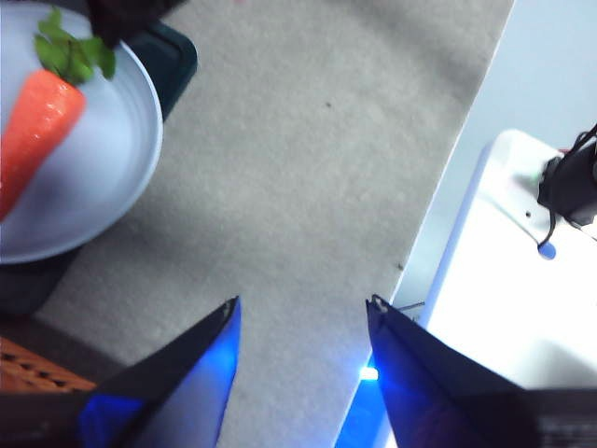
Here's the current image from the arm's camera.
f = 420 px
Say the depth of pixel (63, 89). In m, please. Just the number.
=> 0.301
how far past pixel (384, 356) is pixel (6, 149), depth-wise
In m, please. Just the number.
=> 0.199
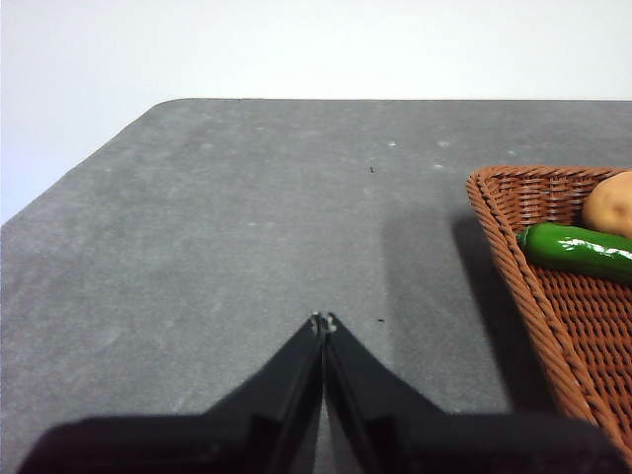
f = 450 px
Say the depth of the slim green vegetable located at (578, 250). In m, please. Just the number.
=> 0.309
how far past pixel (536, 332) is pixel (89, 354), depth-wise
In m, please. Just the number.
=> 0.071
